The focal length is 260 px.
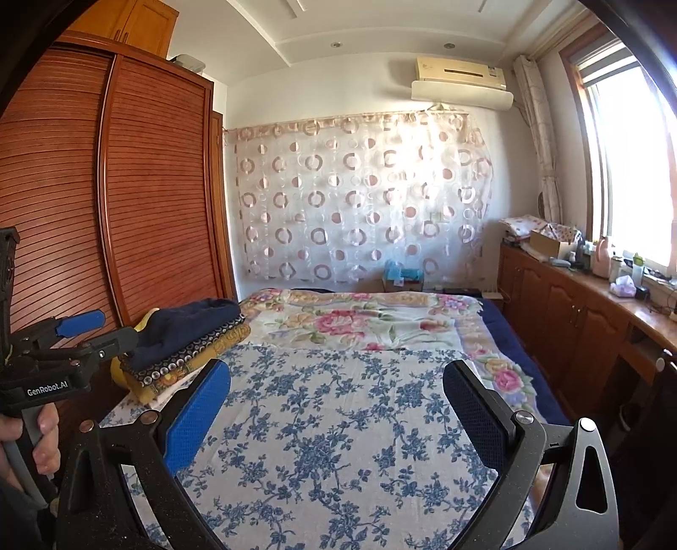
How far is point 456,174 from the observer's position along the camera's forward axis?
1788 millimetres

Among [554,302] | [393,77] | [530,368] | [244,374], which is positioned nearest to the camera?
[244,374]

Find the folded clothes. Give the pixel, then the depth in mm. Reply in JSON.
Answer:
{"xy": [191, 339], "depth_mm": 525}

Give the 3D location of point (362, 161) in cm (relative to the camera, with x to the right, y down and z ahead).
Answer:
(20.9, -104.5, 192.9)

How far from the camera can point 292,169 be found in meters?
2.055

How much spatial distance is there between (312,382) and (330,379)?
1.20 inches

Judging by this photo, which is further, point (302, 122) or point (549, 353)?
point (302, 122)

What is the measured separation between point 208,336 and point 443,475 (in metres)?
0.555

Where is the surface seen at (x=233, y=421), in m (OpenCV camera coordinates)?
(-0.145, 0.182, 0.323)

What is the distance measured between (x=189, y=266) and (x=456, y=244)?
74.39 inches

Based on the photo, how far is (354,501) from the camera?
0.209 meters

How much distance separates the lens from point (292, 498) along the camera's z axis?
213mm

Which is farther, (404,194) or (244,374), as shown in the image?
(404,194)

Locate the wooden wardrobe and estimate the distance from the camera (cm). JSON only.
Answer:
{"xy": [127, 191], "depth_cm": 77.6}

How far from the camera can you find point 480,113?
1.568 m

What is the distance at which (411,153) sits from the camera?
1.827 m

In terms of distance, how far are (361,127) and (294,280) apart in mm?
1455

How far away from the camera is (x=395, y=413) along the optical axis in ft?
1.092

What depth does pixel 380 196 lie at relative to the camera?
78.43 inches
